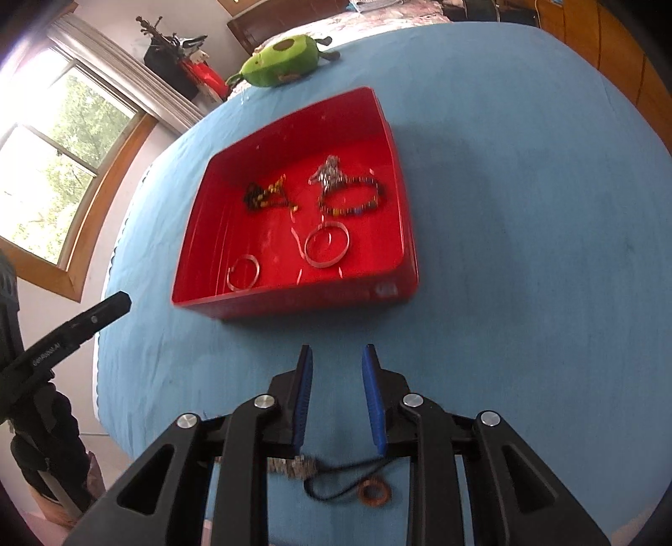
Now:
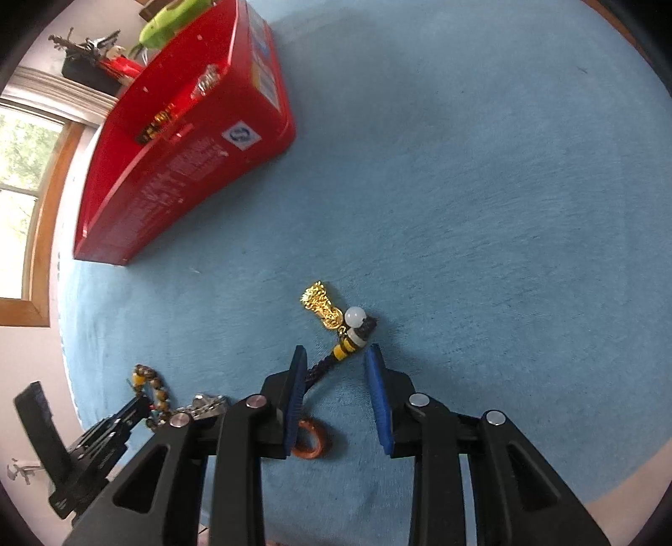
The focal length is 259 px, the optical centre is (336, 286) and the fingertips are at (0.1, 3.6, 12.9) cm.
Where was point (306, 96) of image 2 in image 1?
[429, 247]
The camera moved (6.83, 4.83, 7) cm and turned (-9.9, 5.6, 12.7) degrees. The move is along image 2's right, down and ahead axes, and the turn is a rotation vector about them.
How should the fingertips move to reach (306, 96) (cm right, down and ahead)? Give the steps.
In image 1: (429, 247)
Lens distortion: too large to triangulate
Depth ≈ 14.3 cm
Right of the camera ≈ -2.1 cm
Down from the camera ≈ -13.1 cm
From the fingertips = (right, down, depth) − fingertips = (-2.1, -13.1, 14.3) − (0.1, 3.6, 12.9) = (-2.2, -16.7, 1.4) cm
Between the fingers? no
